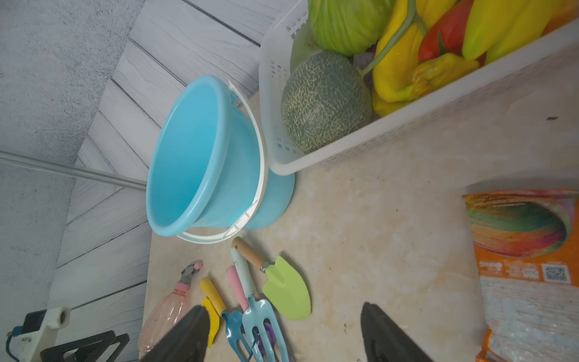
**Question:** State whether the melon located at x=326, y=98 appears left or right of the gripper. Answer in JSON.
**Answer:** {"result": "right"}

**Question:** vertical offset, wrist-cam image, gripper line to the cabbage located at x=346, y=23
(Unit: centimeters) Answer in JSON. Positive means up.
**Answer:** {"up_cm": 14.0}

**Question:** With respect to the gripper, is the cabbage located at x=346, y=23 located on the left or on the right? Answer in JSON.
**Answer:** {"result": "right"}

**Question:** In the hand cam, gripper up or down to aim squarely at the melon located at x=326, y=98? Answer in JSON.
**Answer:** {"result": "up"}

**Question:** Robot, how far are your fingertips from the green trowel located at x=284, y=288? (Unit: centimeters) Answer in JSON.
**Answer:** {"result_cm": 26.2}

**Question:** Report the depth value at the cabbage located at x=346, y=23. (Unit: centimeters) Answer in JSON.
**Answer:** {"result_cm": 21.0}

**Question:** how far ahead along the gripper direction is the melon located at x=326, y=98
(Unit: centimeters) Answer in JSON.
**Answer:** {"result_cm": 17.8}

